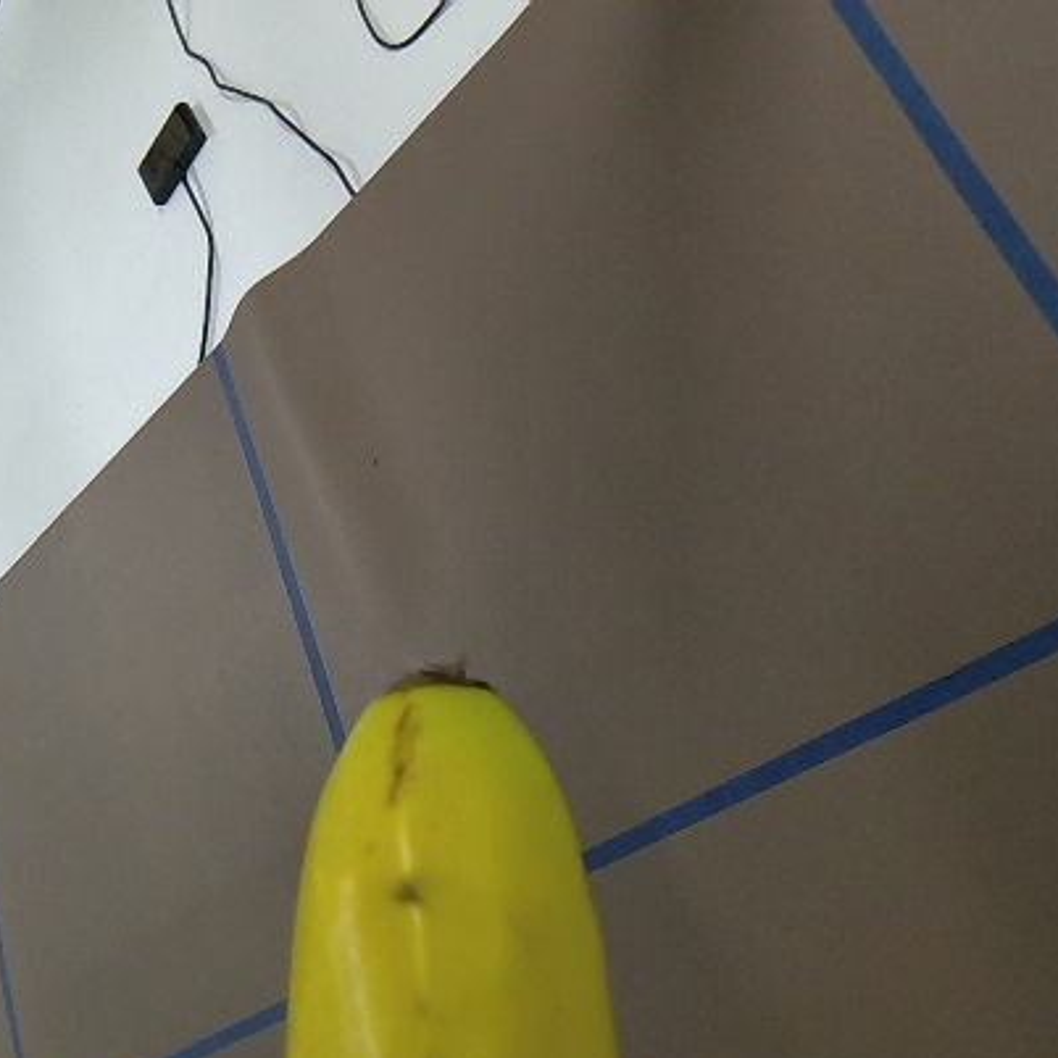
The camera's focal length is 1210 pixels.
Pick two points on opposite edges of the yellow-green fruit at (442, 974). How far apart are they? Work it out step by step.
Real size ≈ 3.9 cm
Opposite edges: (293, 980), (604, 969)
Size in the image = √((604 − 293)² + (980 − 969)²) = 311 px
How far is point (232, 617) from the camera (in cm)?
75.5
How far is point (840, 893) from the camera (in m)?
0.475
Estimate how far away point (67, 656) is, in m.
0.889
